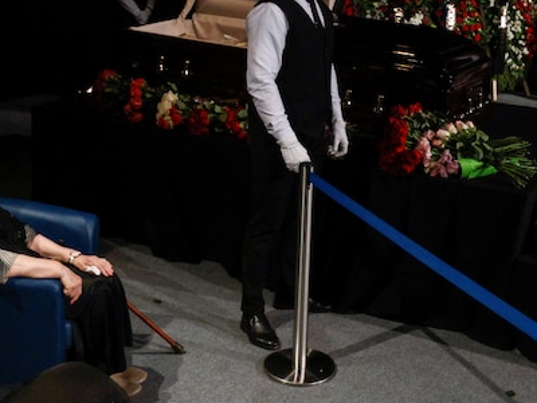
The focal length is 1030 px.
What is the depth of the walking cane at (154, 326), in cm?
371.3
